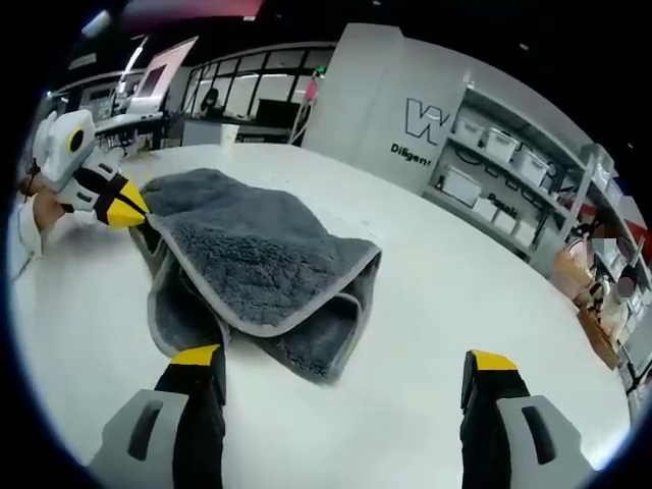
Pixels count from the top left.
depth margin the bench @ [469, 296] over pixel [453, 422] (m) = 0.18
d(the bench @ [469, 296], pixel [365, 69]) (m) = 2.89
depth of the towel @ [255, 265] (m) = 0.14
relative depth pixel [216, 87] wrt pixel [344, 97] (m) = 1.37
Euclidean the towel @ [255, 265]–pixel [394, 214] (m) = 0.43
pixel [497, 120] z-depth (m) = 1.58
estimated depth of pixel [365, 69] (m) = 1.95
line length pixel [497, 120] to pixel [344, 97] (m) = 1.88
